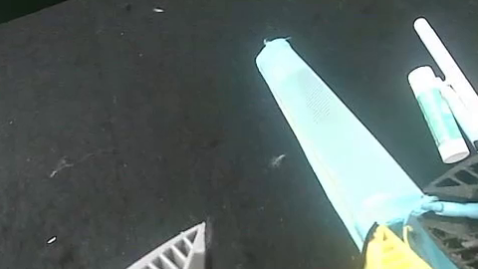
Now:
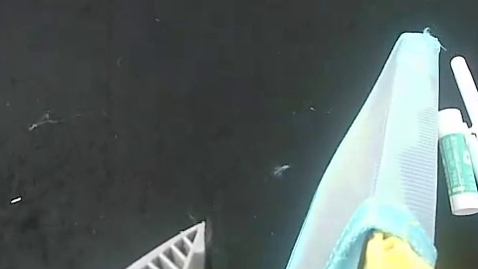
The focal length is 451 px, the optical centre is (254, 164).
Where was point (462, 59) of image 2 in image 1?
[423, 20]
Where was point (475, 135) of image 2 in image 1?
[450, 86]
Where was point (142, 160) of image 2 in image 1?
[153, 181]
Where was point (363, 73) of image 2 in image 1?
[335, 55]
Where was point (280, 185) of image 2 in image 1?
[280, 174]
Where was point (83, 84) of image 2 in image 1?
[88, 126]
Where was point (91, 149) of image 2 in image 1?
[106, 182]
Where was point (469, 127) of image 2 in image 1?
[443, 80]
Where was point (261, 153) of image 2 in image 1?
[257, 150]
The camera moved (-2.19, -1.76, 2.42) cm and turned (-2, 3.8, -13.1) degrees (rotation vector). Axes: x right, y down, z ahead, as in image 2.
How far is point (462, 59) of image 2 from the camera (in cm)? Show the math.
Match in image 1: (423, 20)
Lens distortion: small
With the camera's turn undone = (423, 20) rotated by (2, -3.8, 13.1) degrees = (421, 45)
Parallax in x = 421 - 462 = -41 px
Pixels from centre = 421 - 254 = 167 px
Depth = (focal length * move right - pixels from centre * move ahead) / parallax = (451 * (-2.19) - 167 * 2.42) / (-41) = (-987.69 - 404.14) / (-41) = -1391.83 / (-41) = 33.9 cm
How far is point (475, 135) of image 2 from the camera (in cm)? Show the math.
Match in image 1: (450, 86)
Lens distortion: small
With the camera's turn undone = (450, 86) rotated by (2, -3.8, 13.1) degrees = (430, 114)
Parallax in x = 430 - 475 = -45 px
Pixels from centre = 430 - 254 = 176 px
Depth = (focal length * move right - pixels from centre * move ahead) / parallax = (451 * (-2.19) - 176 * 2.42) / (-45) = (-987.69 - 425.92) / (-45) = -1413.61 / (-45) = 31.4 cm
